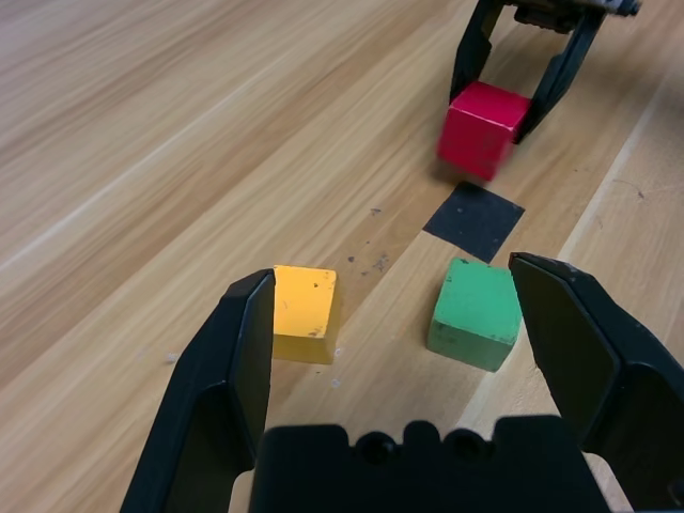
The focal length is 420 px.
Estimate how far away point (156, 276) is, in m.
0.28
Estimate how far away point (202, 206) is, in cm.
31.3
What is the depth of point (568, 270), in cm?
10.2
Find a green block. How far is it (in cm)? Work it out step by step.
Position in the image: (476, 320)
Edge pixels: (464, 361), (492, 268)
Apparent span = √((492 − 464)² + (361 − 268)²) = 97 px
Real span ≈ 5.2 cm
Distance = focal length × real span / apparent span = 420 × 5.2 / 97 = 22.5 cm
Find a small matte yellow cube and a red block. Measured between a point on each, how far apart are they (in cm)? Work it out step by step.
Small matte yellow cube: pixel (307, 301), depth ≈ 21.9 cm
Red block: pixel (485, 114), depth ≈ 24.5 cm
Gap across the image ≈ 14.7 cm
Depth gap = 24.5 − 21.9 = 2.6 cm
Total distance = √(gap across the image² + depth gap²) = √(14.7² + 2.6²) = 14.9 cm
